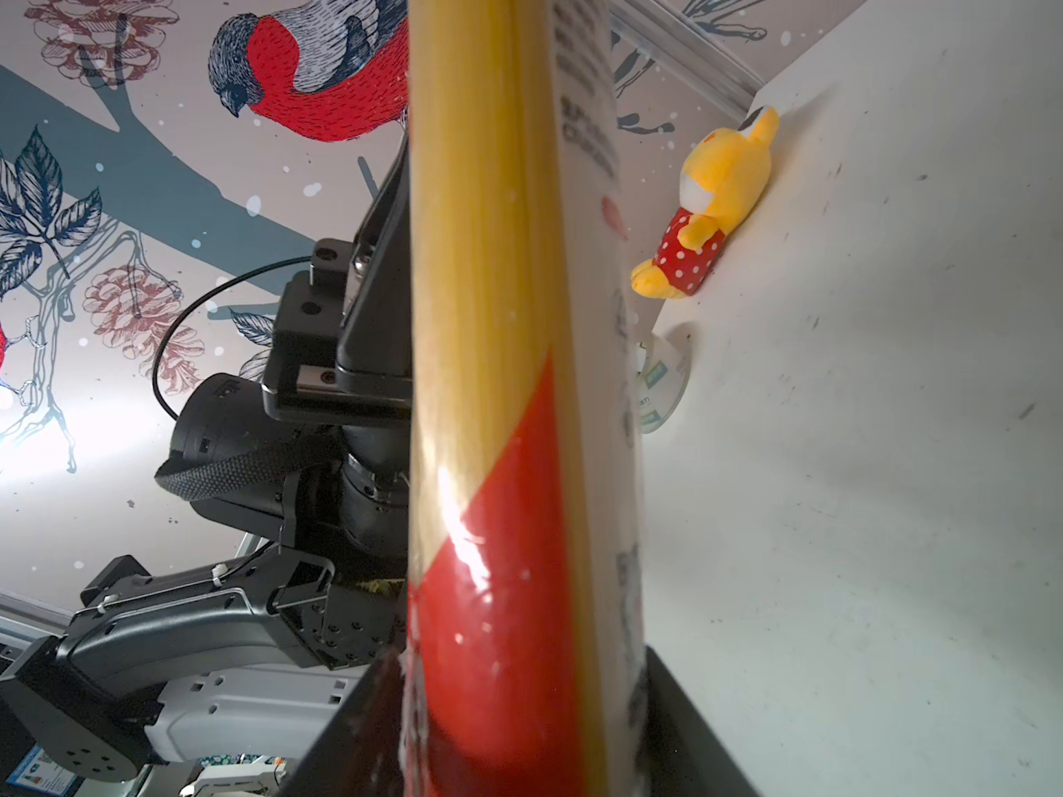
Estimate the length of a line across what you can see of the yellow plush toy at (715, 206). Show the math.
True size ≈ 7.7 cm
Opposite edges: (680, 185), (740, 221)
Apparent size = √((740 − 680)² + (221 − 185)²) = 70 px
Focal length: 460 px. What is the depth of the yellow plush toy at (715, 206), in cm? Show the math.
Distance = focal length × true size / apparent size = 460 × 7.7 / 70 = 50.6 cm
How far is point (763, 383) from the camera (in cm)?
38.0
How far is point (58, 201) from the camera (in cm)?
56.2
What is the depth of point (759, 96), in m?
0.631
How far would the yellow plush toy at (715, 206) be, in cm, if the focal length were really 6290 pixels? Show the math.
Distance = focal length × true size / apparent size = 6290 × 7.7 / 70 = 691.9 cm
